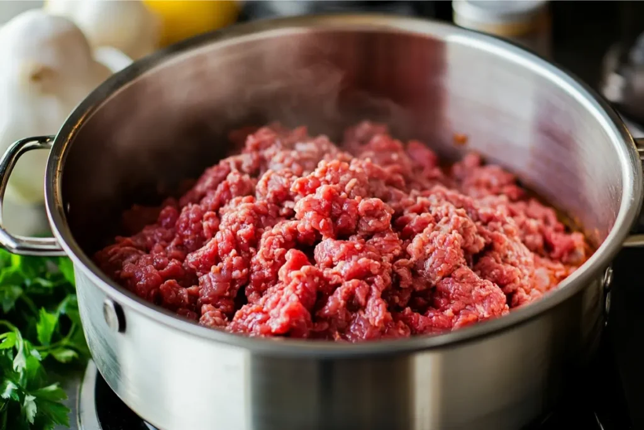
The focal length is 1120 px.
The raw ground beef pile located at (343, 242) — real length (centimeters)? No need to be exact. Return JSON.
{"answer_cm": 20}

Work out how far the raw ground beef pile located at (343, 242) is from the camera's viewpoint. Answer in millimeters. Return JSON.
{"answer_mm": 451}

